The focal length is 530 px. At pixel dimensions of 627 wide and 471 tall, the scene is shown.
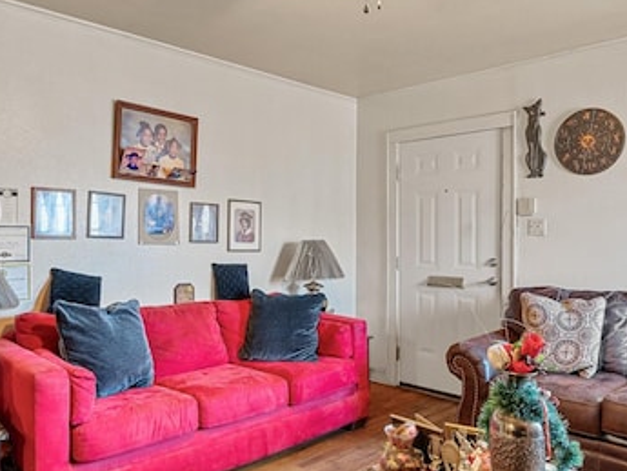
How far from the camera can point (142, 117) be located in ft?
11.0

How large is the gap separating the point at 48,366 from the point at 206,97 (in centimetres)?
217

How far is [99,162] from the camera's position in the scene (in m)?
3.16

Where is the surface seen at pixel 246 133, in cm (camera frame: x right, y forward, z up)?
(-50, 393, 74)

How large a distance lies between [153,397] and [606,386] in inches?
88.2

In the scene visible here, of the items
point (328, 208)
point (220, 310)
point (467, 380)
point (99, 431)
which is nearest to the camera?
point (99, 431)

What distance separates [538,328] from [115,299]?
98.0 inches

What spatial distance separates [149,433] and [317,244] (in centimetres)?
205

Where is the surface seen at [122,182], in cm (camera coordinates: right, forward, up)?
(-118, 327, 32)

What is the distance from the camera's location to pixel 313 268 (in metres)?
3.96

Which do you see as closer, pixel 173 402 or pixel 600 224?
pixel 173 402

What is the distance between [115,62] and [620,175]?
3186 millimetres

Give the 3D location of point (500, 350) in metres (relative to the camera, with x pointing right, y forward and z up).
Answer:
(0.52, 1.46, -0.32)

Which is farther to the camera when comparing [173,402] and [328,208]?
[328,208]

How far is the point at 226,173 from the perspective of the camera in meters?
3.80

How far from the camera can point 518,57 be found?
3.65 m

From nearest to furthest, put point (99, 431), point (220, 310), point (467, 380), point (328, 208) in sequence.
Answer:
point (99, 431) → point (467, 380) → point (220, 310) → point (328, 208)

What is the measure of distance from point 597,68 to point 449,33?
1014mm

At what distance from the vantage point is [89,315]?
254 cm

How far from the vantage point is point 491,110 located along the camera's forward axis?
3894 millimetres

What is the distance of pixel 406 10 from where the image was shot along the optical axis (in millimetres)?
2894

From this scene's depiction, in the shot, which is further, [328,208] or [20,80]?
[328,208]

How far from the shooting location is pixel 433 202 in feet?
13.8
